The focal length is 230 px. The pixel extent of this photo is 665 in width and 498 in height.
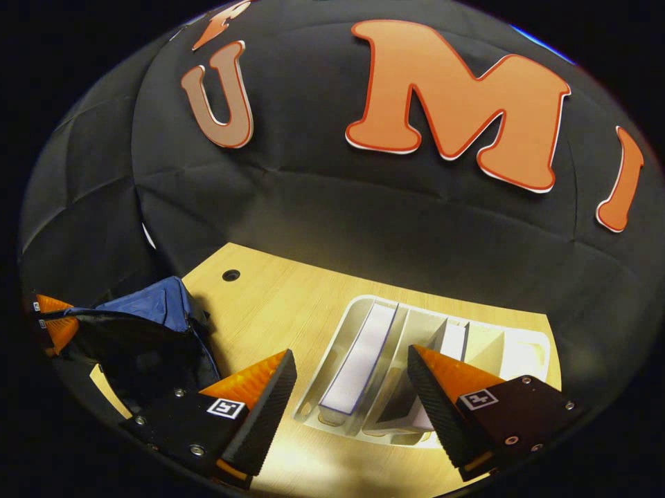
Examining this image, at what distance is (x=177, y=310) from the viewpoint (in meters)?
0.342

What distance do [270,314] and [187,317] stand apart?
0.659ft

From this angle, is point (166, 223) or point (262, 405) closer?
point (262, 405)

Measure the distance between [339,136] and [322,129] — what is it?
0.035 m

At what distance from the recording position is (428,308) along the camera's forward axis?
50.9 centimetres

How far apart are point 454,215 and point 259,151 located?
0.407 m

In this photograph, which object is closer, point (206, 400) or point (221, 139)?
point (206, 400)

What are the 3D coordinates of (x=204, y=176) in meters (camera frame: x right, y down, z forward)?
(-0.341, -0.220, 0.487)

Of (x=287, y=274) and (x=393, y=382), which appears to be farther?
(x=287, y=274)

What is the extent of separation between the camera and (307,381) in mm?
340

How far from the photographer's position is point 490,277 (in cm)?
42.8

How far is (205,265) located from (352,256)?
462mm

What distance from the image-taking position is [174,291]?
0.368m

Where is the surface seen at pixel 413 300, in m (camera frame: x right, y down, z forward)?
(0.208, 0.151, 0.532)

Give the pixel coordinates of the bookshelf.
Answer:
(541,342)

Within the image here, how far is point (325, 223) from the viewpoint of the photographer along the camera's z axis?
0.500m

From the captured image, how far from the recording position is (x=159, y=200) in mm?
539

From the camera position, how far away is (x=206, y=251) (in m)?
0.662
